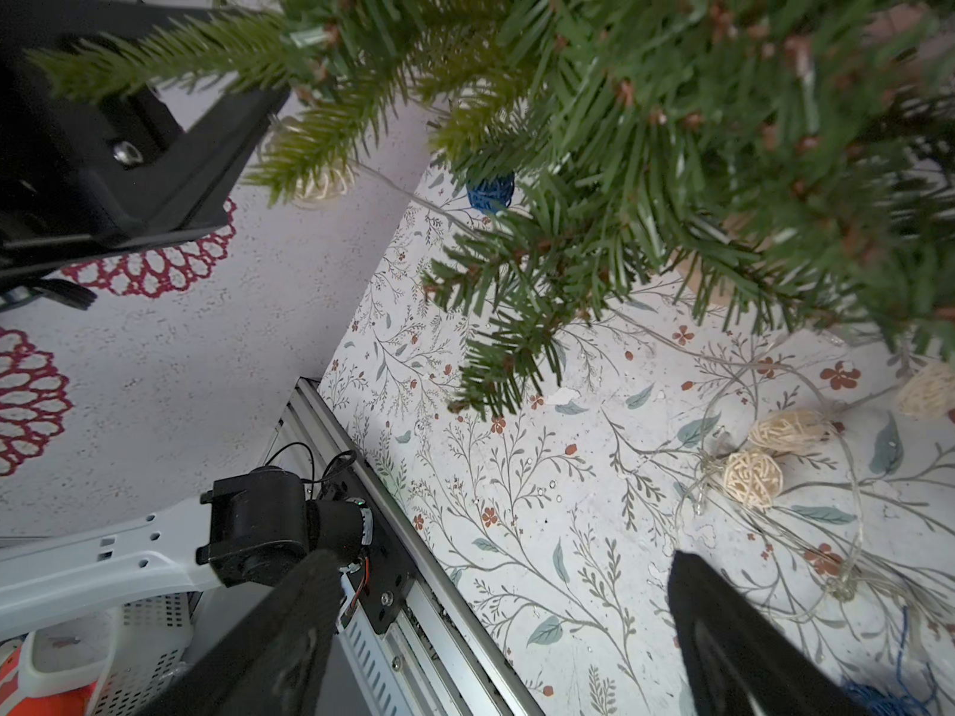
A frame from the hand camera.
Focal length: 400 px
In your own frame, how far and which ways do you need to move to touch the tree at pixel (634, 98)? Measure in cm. 2.3 cm to the right; 9.4 cm up; 2.3 cm forward.
